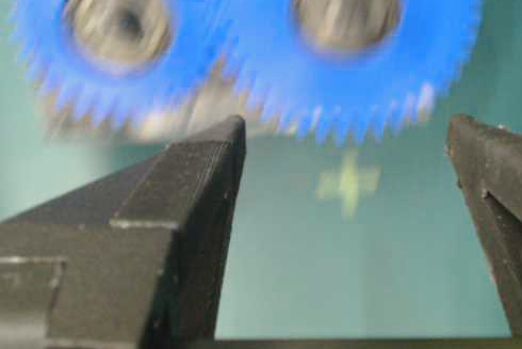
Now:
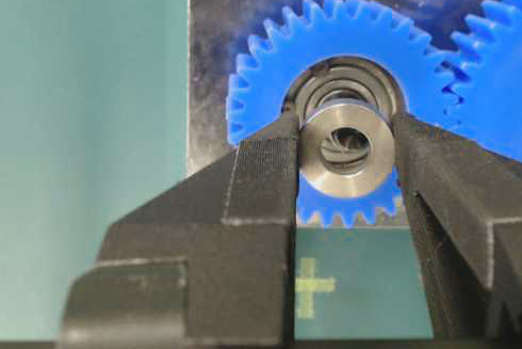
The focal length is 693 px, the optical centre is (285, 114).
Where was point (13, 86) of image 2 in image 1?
out of view
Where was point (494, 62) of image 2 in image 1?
out of view
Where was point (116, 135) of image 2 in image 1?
out of view
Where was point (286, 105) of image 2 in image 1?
[66, 18]
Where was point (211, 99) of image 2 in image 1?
hidden
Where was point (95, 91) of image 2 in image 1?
out of view
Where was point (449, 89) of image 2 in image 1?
out of view
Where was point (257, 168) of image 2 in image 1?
on the gripper
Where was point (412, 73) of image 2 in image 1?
out of view
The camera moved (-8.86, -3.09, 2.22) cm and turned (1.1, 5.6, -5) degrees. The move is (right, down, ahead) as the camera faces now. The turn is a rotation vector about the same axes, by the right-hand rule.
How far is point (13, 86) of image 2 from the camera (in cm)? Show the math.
In image 1: out of view, so can't triangulate
Depth by eye ≈ 24.8 cm
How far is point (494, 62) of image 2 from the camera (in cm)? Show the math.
In image 1: out of view, so can't triangulate
Depth by eye ≈ 19.1 cm
